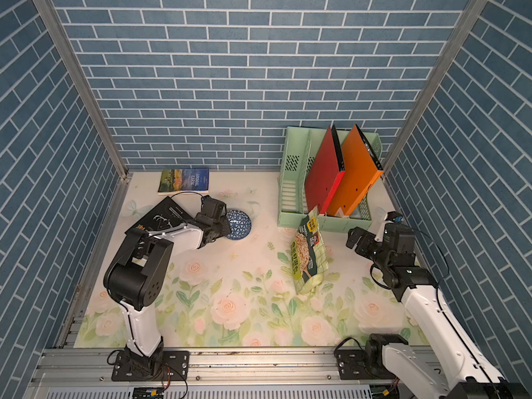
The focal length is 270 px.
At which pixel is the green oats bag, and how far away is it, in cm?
(309, 264), 81.0 cm
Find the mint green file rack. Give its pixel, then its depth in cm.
(300, 146), 106.4 cm
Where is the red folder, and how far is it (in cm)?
(323, 180), 83.2 cm
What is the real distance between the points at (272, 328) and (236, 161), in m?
0.698
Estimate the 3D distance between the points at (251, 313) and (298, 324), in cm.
14.4
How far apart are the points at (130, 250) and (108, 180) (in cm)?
73.5
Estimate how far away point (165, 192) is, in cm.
112.9
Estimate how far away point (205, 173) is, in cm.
121.6
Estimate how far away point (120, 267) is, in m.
0.517
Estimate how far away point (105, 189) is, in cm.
112.6
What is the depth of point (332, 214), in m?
1.016
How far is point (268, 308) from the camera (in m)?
0.854
